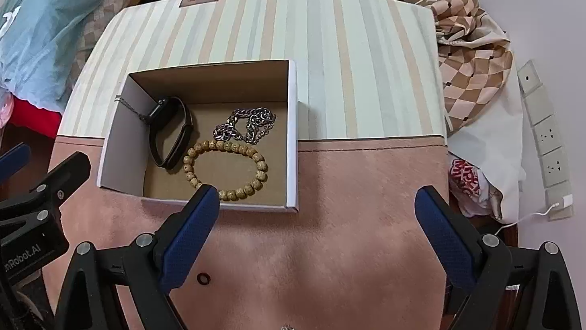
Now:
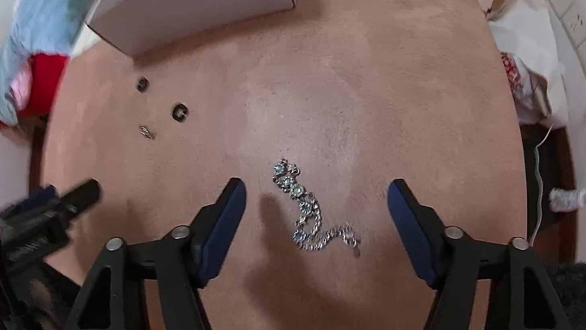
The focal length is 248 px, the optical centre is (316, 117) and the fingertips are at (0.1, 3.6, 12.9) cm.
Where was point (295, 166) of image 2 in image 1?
[294, 329]
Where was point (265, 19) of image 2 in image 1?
[273, 218]
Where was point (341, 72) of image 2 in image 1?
[329, 277]
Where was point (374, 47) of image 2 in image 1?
[356, 261]
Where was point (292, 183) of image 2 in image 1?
out of view
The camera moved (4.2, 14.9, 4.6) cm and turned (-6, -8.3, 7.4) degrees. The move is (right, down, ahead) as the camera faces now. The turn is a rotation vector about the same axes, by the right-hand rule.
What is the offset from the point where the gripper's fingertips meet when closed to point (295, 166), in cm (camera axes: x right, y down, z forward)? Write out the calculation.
Same point in image 1: (294, 329)
Lens distortion: too large to triangulate
Depth by eye ≈ 14.0 cm
Right of the camera = (x - centre x) * depth / focal length = (295 - 316) * 14.0 / 248 = -1.2 cm
Down from the camera = (y - centre y) * depth / focal length = (166 - 117) * 14.0 / 248 = 2.8 cm
Offset = (right, down, depth) - fingertips = (-1.2, 2.8, 14.0) - (0.1, 3.6, 12.9) = (-1.3, -0.8, 1.1) cm
Would closing now pinch that exact spot? maybe
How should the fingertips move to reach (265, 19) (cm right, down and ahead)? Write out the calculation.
Same point in image 1: (273, 218)
Lens distortion: too large to triangulate
Depth by eye ≈ 18.0 cm
Right of the camera ≈ -3.9 cm
Down from the camera ≈ -7.7 cm
Offset = (right, down, depth) - fingertips = (-3.9, -7.7, 18.0) - (0.1, 3.6, 12.9) = (-4.0, -11.3, 5.1) cm
Would closing now pinch that exact spot? no
